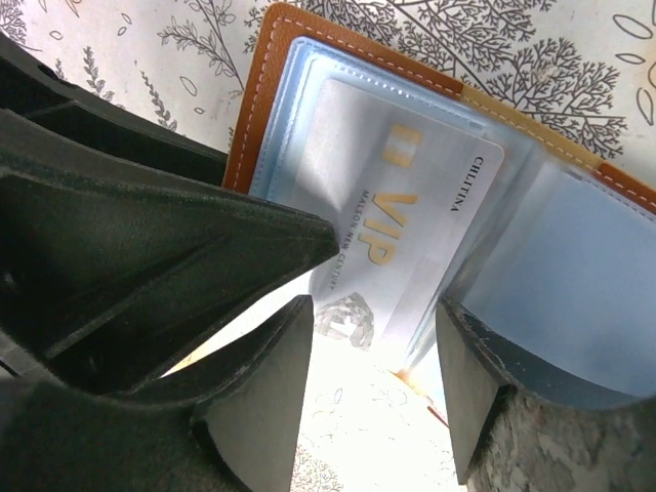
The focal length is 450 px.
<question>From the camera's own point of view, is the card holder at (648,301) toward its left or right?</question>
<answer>right</answer>
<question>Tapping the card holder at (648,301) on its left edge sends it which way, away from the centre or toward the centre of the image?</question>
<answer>away from the centre</answer>
